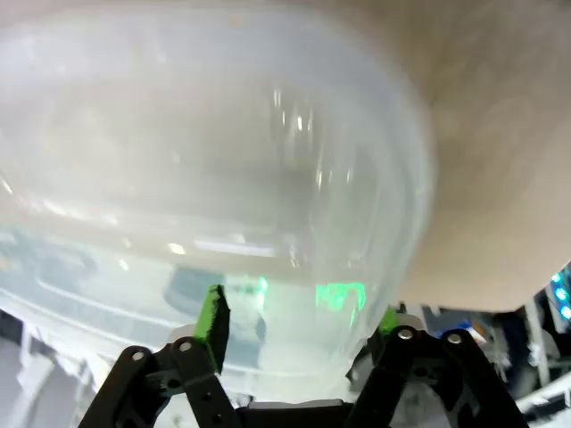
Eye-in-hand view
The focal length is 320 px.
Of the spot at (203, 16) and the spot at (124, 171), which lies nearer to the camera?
the spot at (203, 16)
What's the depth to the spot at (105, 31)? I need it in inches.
5.0 inches
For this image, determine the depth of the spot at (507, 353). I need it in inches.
56.2 inches
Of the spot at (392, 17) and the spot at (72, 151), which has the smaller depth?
the spot at (392, 17)
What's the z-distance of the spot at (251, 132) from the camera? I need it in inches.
6.5 inches
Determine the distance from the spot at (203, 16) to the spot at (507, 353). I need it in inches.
79.6 inches
